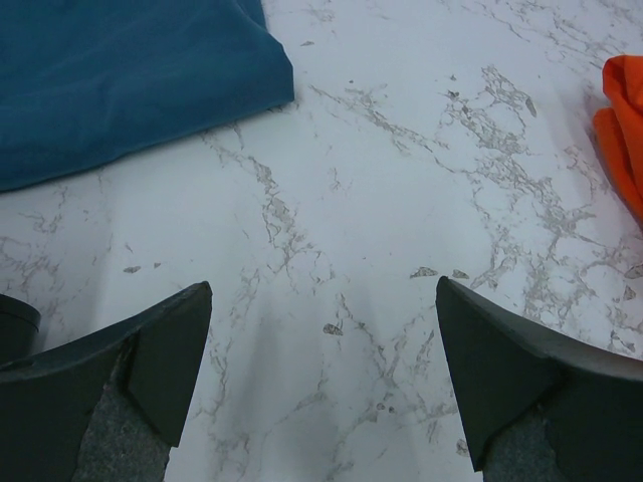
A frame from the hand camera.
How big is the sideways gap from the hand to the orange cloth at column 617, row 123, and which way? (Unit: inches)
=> Right by 7.3 inches
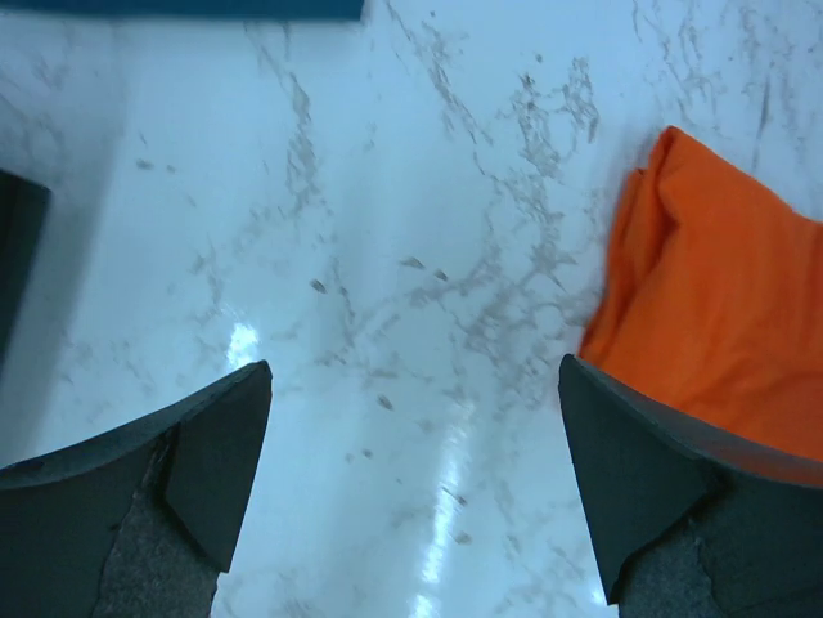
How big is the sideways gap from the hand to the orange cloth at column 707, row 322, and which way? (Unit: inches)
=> Right by 7.4 inches
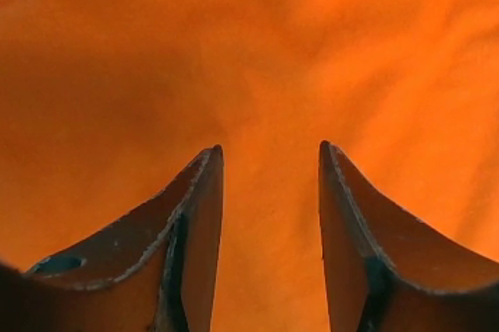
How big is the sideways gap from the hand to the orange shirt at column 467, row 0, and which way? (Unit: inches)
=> Right by 2.6 inches
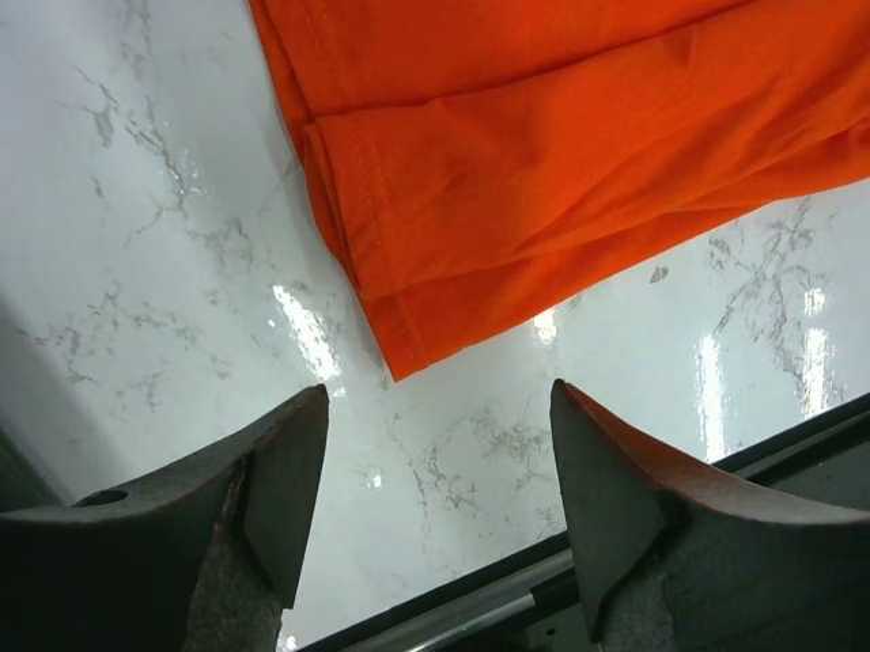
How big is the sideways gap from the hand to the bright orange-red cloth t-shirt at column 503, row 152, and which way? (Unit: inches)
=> Right by 1.0 inches
